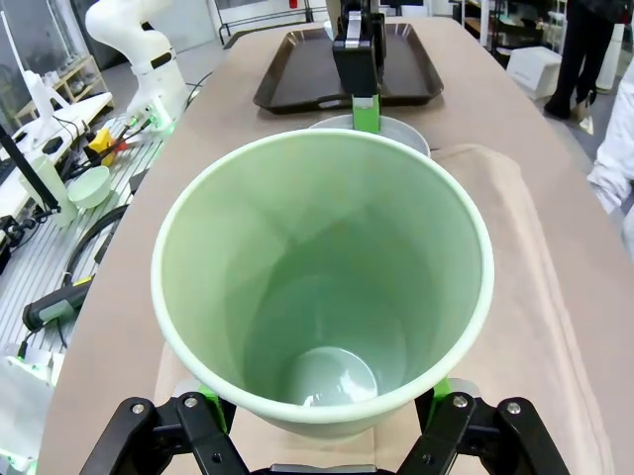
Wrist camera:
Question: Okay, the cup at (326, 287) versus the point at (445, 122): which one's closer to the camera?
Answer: The cup at (326, 287) sits closer.

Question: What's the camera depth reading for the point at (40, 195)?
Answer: The camera is 21.8 in from the point at (40, 195).

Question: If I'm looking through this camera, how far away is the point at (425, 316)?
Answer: 5.2 in, roughly.

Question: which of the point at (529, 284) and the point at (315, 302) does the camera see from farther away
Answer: The point at (529, 284), I'd say.

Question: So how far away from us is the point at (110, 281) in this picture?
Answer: Approximately 14.0 in.

